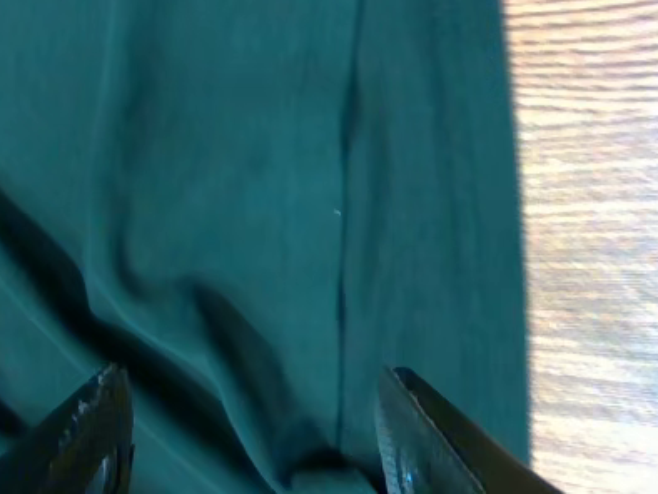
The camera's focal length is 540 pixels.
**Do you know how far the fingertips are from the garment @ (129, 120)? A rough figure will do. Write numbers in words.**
Fifteen centimetres

